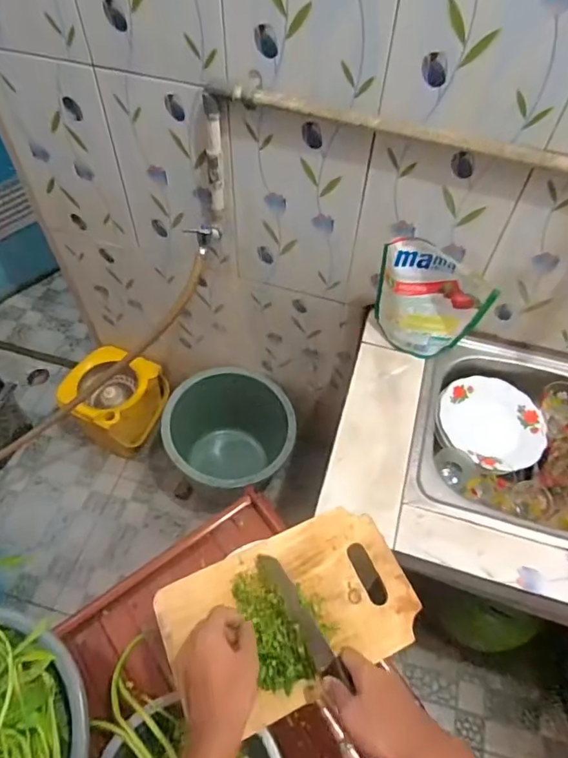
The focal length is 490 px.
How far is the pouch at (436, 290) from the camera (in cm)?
90.4
